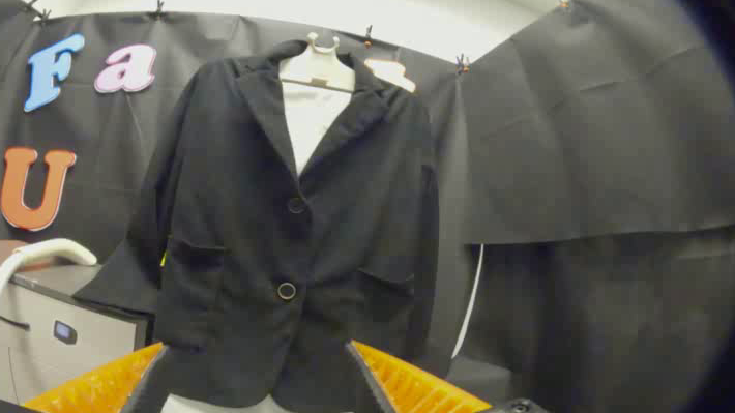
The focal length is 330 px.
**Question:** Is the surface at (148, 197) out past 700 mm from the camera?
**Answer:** No.

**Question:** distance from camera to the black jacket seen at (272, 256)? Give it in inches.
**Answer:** 15.5 in.

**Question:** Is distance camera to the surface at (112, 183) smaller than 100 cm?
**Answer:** Yes.

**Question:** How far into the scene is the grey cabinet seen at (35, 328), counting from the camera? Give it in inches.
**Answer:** 10.3 in.

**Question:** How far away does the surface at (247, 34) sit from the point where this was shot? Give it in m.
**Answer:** 0.930 m.

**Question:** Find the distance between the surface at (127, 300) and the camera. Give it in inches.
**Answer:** 12.6 in.

